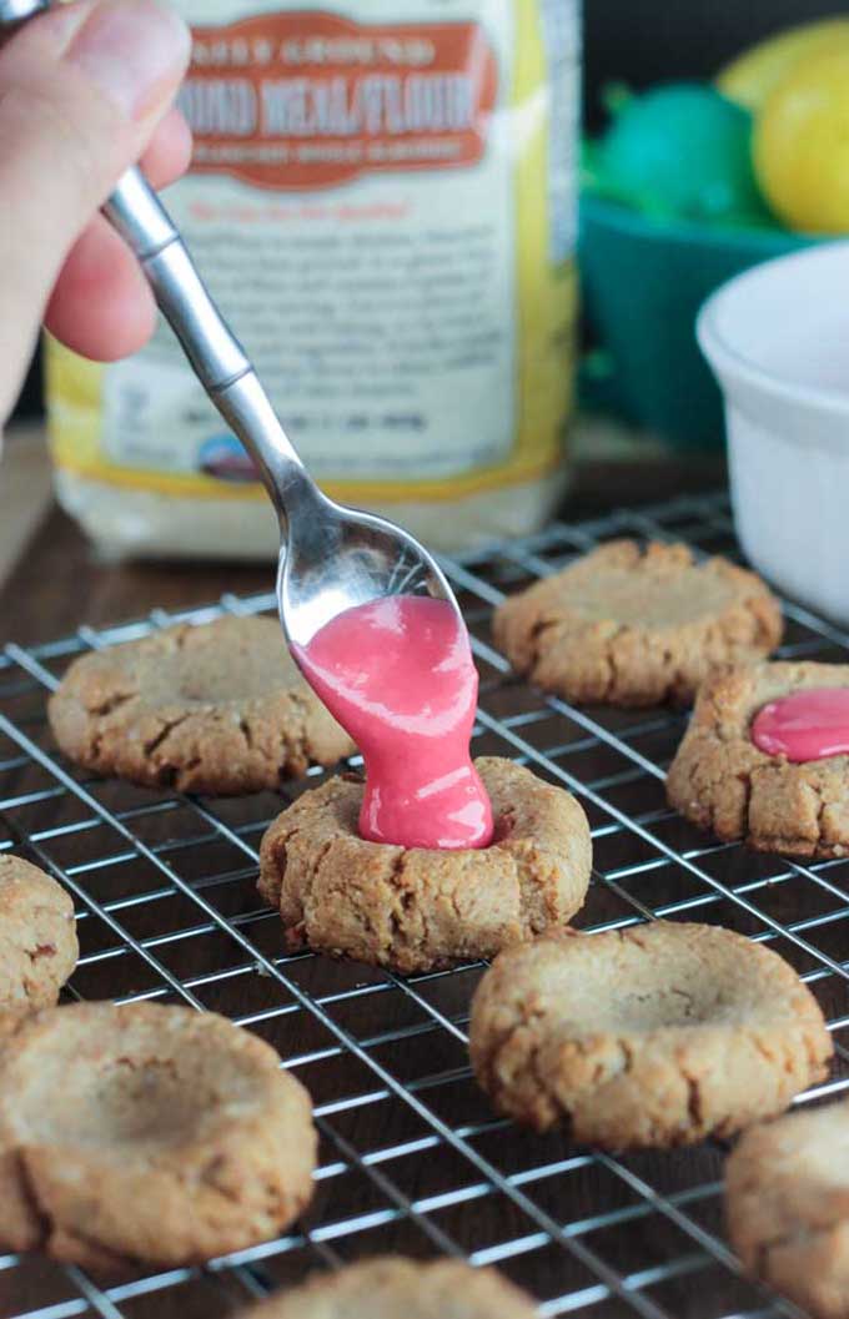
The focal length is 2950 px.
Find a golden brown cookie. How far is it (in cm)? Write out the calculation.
Position in the image: (644, 1035)
Edges: (471, 1035), (827, 1035)
Apparent size = 827 - 471 = 356 px
Real size ≈ 5.6 cm
Depth = focal length × real size / apparent size = 2950 × 5.6 / 356 = 46.4 cm
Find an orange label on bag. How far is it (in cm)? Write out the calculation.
Position in the image: (336, 99)
Edges: (180, 101), (497, 91)
Apparent size = √((497 - 180)² + (101 - 91)²) = 317 px
Real size ≈ 6.7 cm
Depth = focal length × real size / apparent size = 2950 × 6.7 / 317 = 62.4 cm
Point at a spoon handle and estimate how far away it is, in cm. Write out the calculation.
Position in the image: (206, 336)
Edges: (119, 180), (294, 496)
Apparent size = √((294 - 119)² + (496 - 180)²) = 361 px
Real size ≈ 6.2 cm
Depth = focal length × real size / apparent size = 2950 × 6.2 / 361 = 50.7 cm
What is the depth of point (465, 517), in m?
0.659
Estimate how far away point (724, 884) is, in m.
0.526
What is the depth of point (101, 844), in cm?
54.8
